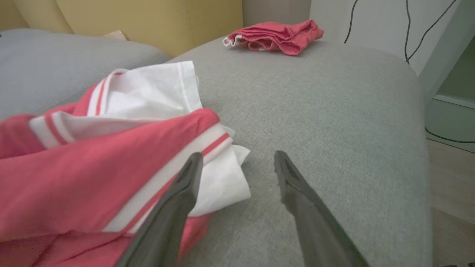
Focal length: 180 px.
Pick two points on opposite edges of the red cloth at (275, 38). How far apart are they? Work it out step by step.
True size: about 21.7 cm
Endpoints: (223, 41), (322, 36)
Size in pixels = sqrt((322 - 223)^2 + (41 - 36)^2) = 99 px
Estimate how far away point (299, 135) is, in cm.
19.5
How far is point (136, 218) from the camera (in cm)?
10.5
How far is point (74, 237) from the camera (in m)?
0.102
